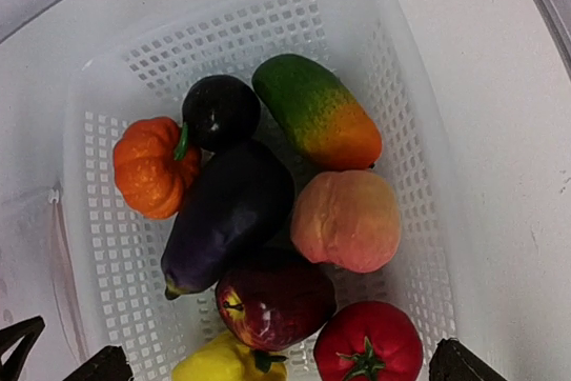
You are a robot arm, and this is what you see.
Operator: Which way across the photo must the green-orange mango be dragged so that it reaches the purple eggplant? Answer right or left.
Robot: Left.
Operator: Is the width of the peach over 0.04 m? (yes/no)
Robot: Yes.
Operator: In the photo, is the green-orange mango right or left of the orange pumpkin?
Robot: Right.
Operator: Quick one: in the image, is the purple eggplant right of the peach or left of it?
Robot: Left.
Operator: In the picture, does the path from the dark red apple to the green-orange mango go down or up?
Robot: Up.
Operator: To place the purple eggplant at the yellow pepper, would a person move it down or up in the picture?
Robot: Down.
